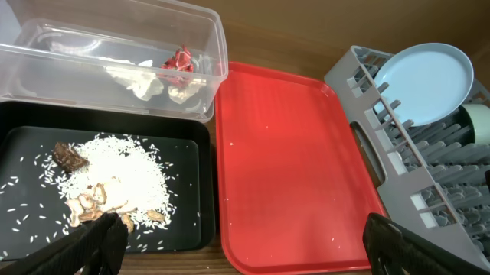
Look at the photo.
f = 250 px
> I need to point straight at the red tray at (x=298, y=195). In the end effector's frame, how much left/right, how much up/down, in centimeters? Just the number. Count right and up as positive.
[+8.8, -19.5]
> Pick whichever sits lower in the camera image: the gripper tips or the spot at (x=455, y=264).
The spot at (x=455, y=264).
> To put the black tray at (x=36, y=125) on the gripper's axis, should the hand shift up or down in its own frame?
down
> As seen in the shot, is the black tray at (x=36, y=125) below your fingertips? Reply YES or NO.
NO.
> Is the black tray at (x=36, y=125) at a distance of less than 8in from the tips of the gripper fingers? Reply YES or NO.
NO.
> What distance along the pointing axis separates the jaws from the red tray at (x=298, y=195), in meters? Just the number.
0.257
